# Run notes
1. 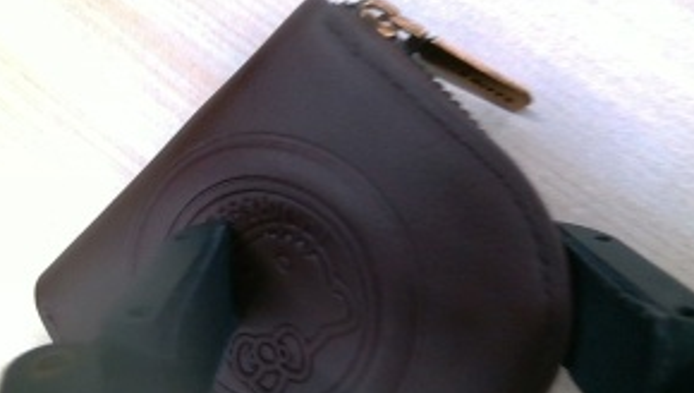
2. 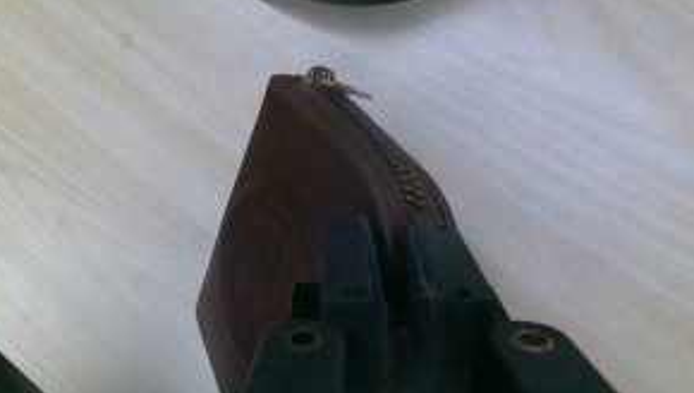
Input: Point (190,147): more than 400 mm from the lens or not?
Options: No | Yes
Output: No
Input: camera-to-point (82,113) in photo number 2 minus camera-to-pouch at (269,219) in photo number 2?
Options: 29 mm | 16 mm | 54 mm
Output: 54 mm
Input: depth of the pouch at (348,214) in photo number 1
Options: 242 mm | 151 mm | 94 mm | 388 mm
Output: 94 mm
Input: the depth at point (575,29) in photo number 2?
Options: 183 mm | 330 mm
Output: 183 mm
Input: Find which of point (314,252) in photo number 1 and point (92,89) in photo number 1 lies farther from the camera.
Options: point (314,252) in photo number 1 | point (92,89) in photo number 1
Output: point (92,89) in photo number 1
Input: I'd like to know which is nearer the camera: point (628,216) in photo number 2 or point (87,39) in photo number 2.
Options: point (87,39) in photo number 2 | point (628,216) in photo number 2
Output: point (628,216) in photo number 2
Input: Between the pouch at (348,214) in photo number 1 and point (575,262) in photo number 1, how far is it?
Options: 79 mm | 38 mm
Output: 38 mm
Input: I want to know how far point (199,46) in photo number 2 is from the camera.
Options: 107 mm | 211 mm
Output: 211 mm
